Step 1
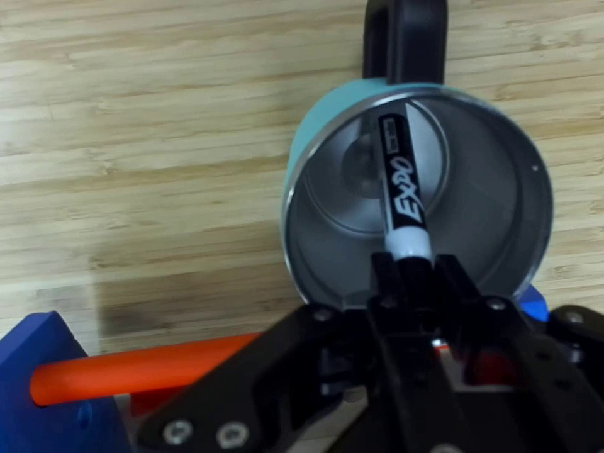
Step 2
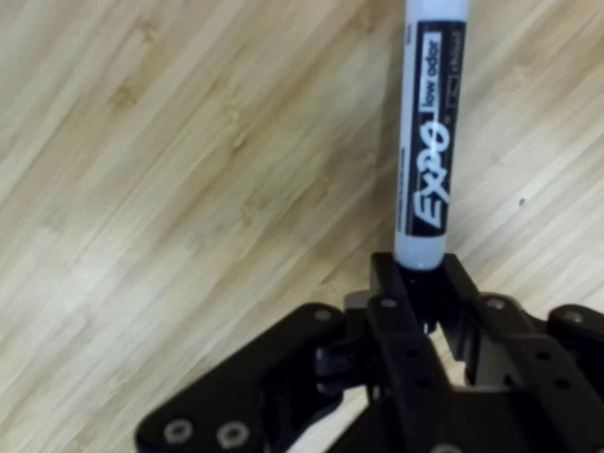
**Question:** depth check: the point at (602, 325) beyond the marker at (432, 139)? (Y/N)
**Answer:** N

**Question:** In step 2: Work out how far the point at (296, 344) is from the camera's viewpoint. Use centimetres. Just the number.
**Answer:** 10.7

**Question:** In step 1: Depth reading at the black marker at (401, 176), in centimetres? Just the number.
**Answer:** 17.9

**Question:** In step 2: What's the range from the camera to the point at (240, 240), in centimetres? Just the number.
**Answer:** 18.1

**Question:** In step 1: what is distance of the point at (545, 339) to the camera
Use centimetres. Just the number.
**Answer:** 9.9

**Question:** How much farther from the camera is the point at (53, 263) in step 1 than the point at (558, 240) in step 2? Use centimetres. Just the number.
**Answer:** 8.8

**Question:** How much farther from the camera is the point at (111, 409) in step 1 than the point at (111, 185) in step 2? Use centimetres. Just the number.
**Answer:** 11.7

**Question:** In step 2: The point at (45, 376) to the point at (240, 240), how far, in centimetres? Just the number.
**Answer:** 10.2

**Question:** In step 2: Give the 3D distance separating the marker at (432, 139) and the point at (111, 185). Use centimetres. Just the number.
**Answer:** 11.1

